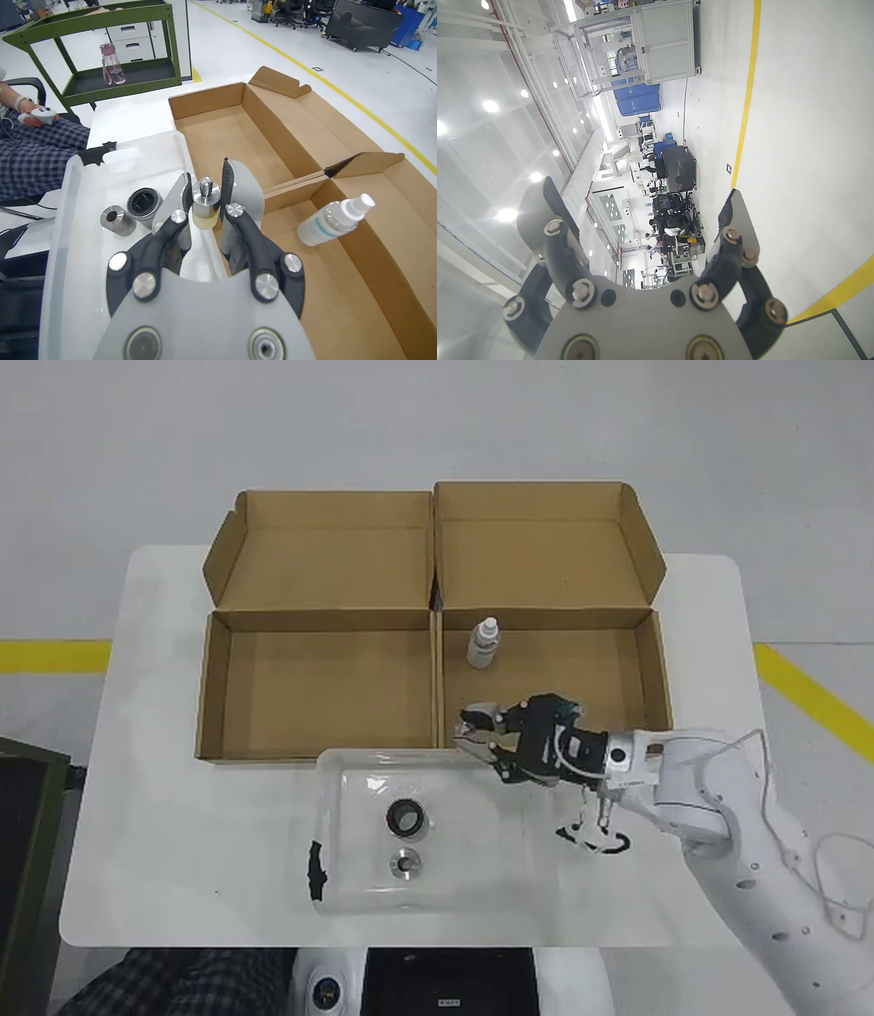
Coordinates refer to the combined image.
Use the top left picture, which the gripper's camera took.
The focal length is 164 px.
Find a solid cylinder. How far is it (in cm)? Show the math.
Pixel: (116, 221)
Edge pixels: (102, 212), (134, 228)
Span in pixels = sqrt((134 - 102)**2 + (228 - 212)**2) = 36 px
Real span ~ 5.9 cm
Depth = focal length * real span / span in pixels = 164 * 5.9 / 36 = 26.9 cm
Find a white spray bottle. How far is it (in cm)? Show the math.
Pixel: (333, 219)
Edge pixels: (328, 203), (344, 235)
Span in pixels = sqrt((344 - 328)**2 + (235 - 203)**2) = 36 px
Real span ~ 4.1 cm
Depth = focal length * real span / span in pixels = 164 * 4.1 / 36 = 18.7 cm
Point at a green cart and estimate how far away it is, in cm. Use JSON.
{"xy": [123, 22], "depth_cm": 65.2}
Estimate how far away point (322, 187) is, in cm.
27.1
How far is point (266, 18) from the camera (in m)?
3.55
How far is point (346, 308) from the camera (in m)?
0.21
